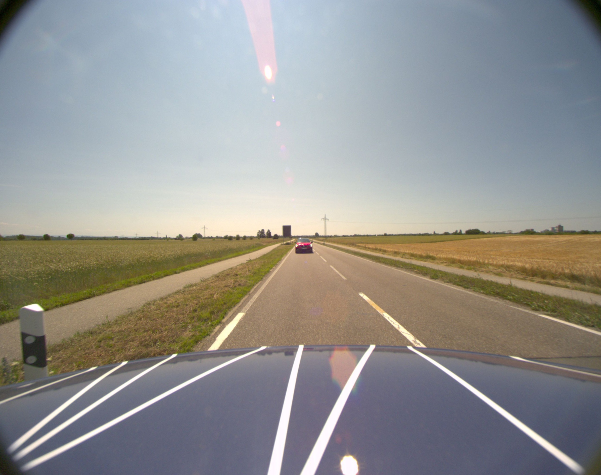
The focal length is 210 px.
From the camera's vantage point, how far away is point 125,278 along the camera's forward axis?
10.7m

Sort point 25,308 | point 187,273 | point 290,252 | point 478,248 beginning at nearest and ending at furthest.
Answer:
point 25,308 < point 187,273 < point 290,252 < point 478,248

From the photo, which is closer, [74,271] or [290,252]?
[74,271]

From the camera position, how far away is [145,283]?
9830 millimetres

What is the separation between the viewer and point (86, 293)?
25.8 ft

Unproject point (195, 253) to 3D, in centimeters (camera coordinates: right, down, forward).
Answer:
(-914, 114, 1818)

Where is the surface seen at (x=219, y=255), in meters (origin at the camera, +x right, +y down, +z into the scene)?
(-8.96, 1.69, 23.09)

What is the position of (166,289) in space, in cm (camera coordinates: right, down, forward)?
(-554, 203, 863)

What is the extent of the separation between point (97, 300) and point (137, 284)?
6.70 ft

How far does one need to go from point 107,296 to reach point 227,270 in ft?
20.1

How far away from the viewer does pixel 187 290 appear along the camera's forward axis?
311 inches

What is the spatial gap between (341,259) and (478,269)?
331 inches

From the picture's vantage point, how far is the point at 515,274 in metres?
11.5

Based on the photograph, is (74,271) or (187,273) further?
(187,273)

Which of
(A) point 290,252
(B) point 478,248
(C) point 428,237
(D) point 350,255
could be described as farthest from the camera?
(C) point 428,237

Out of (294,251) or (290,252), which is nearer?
(290,252)

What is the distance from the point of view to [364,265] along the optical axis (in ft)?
40.2

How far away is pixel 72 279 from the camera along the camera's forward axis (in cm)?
847

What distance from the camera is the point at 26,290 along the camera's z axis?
6993 millimetres

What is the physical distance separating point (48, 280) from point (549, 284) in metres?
20.2

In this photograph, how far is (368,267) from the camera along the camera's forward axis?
37.2ft

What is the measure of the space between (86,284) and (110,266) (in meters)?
1.78

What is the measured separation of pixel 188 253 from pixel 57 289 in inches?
378
